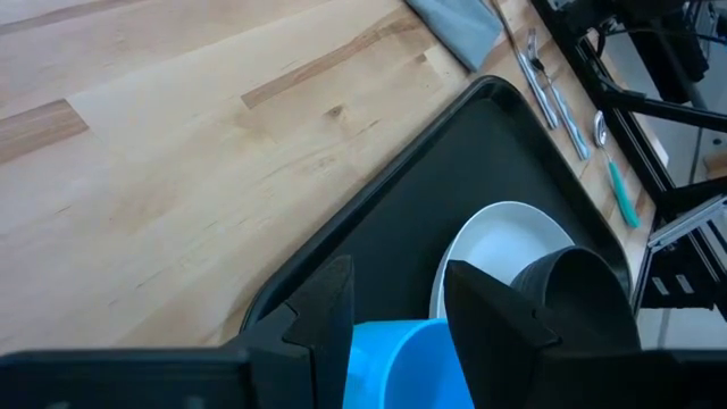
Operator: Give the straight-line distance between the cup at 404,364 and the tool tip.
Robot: 8.1 in.
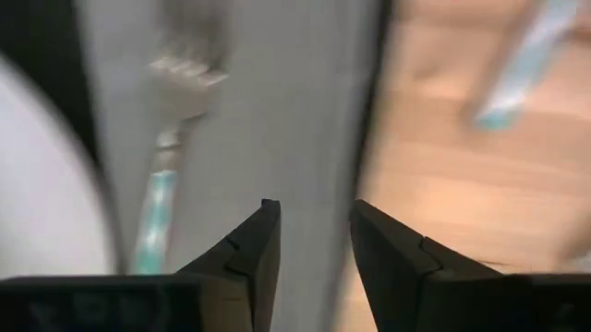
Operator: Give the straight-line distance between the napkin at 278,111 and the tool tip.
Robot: 2.5 in.
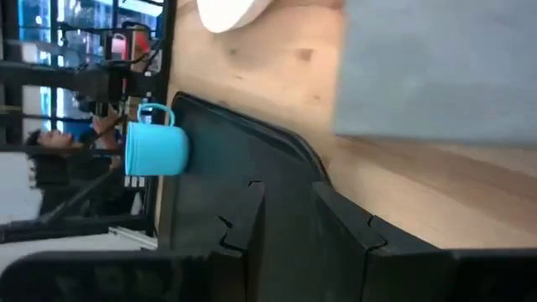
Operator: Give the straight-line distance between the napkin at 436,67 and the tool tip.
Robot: 3.3 in.
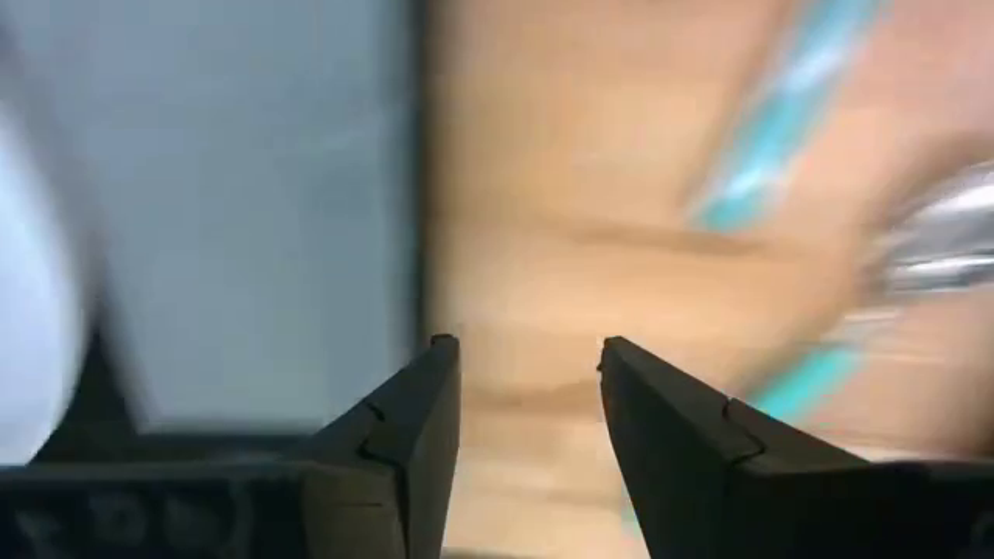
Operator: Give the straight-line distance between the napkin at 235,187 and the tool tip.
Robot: 4.7 in.
